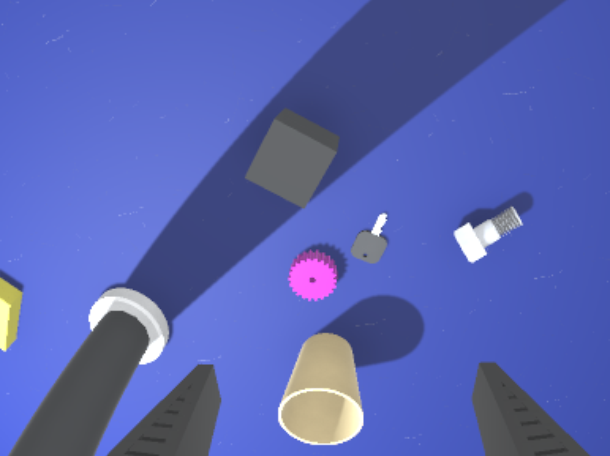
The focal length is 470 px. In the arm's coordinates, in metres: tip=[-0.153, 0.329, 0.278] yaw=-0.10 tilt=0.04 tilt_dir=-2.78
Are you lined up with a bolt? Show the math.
Bolt: pixel (485, 234)
Where the gripper would land: (355, 128)
Error right in the image ~ 0.112 m
Error up in the image ~ -0.082 m
Image right, in the arm's axes = (cos(yaw), sin(yaw)) = (cos(-0.10), sin(-0.10)) = (0.995, -0.100)
Image up, in the arm's axes = (-sin(yaw), cos(yaw)) = (0.100, 0.995)
Move = error right * image right + error up * image up = 0.112 * (0.995, -0.100) + (-0.082) * (0.100, 0.995) = (0.103, -0.093) m
Goal = tip + move = (-0.153, 0.329) + (0.103, -0.093) = (-0.050, 0.236) m
Distance to move = sqrt(0.103**2 + (-0.093)**2) = 0.139 m
Lined up (within 0.02 m)? 0.139 >= 0.02, so no
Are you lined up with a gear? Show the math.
Gear: pixel (313, 275)
Where the gripper would land: (355, 128)
Error right in the image ~ -0.037 m
Error up in the image ~ -0.127 m
Image right, in the arm's axes = (cos(yaw), sin(yaw)) = (cos(-0.10), sin(-0.10)) = (0.995, -0.100)
Image up, in the arm's axes = (-sin(yaw), cos(yaw)) = (0.100, 0.995)
Move = error right * image right + error up * image up = -0.037 * (0.995, -0.100) + (-0.127) * (0.100, 0.995) = (-0.050, -0.123) m
Goal = tip + move = (-0.153, 0.329) + (-0.050, -0.123) = (-0.203, 0.206) m
Distance to move = sqrt((-0.050)**2 + (-0.123)**2) = 0.133 m
Lined up (within 0.02 m)? 0.133 >= 0.02, so no
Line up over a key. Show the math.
Key: pixel (370, 243)
Where the gripper would land: (355, 128)
Error right in the image ~ 0.013 m
Error up in the image ~ -0.103 m
Image right, in the arm's axes = (cos(yaw), sin(yaw)) = (cos(-0.10), sin(-0.10)) = (0.995, -0.100)
Image up, in the arm's axes = (-sin(yaw), cos(yaw)) = (0.100, 0.995)
Move = error right * image right + error up * image up = 0.013 * (0.995, -0.100) + (-0.103) * (0.100, 0.995) = (0.003, -0.104) m
Goal = tip + move = (-0.153, 0.329) + (0.003, -0.104) = (-0.150, 0.225) m
Distance to move = sqrt(0.003**2 + (-0.104)**2) = 0.104 m
Lined up before moving (within 0.02 m)? 0.104 >= 0.02, so no
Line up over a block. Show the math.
Block: pixel (293, 156)
Where the gripper would land: (355, 128)
Error right in the image ~ -0.045 m
Error up in the image ~ -0.010 m
Image right, in the arm's axes = (cos(yaw), sin(yaw)) = (cos(-0.10), sin(-0.10)) = (0.995, -0.100)
Image up, in the arm's axes = (-sin(yaw), cos(yaw)) = (0.100, 0.995)
Move = error right * image right + error up * image up = -0.045 * (0.995, -0.100) + (-0.010) * (0.100, 0.995) = (-0.046, -0.005) m
Goal = tip + move = (-0.153, 0.329) + (-0.046, -0.005) = (-0.199, 0.324) m
Distance to move = sqrt((-0.046)**2 + (-0.005)**2) = 0.046 m
Lined up before moving (within 0.02 m)? 0.046 >= 0.02, so no
